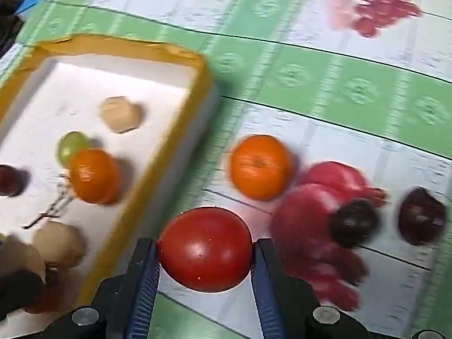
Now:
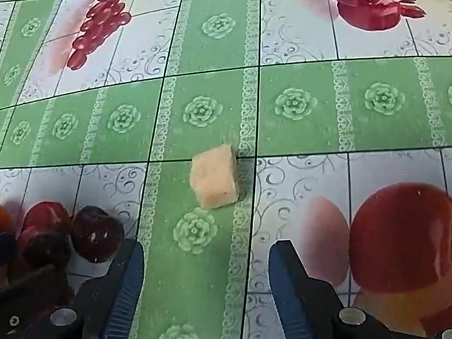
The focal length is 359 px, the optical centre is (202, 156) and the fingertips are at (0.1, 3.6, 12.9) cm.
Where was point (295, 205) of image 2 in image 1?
out of view
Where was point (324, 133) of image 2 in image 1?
out of view
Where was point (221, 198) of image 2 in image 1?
out of view
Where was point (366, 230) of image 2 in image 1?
out of view
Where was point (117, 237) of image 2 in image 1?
[442, 227]
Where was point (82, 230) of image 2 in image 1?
[425, 213]
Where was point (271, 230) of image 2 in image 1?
out of view
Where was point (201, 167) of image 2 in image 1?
out of view
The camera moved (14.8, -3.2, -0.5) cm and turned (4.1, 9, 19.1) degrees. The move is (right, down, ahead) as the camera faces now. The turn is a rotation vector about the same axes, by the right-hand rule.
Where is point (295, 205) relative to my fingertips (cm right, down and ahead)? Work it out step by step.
Match in image 1: out of view, so can't triangulate
Depth by eye ~ 16.5 cm
Right of the camera = (x - centre x) * depth / focal length = (295 - 202) * 16.5 / 359 = 4.3 cm
Down from the camera = (y - centre y) * depth / focal length = (205 - 156) * 16.5 / 359 = 2.3 cm
Offset = (right, down, depth) - fingertips = (4.3, 2.3, 16.5) - (0.1, 3.6, 12.9) = (4.2, -1.3, 3.6) cm
Is that point where the fingertips would close? no
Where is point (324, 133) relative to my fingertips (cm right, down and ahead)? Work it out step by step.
Match in image 1: out of view, so can't triangulate
Depth by eye ~ 17.5 cm
Right of the camera ~ 6.2 cm
Down from the camera ~ -1.1 cm
Offset = (right, down, depth) - fingertips = (6.2, -1.1, 17.5) - (0.1, 3.6, 12.9) = (6.1, -4.7, 4.6) cm
Is that point where the fingertips would close? no
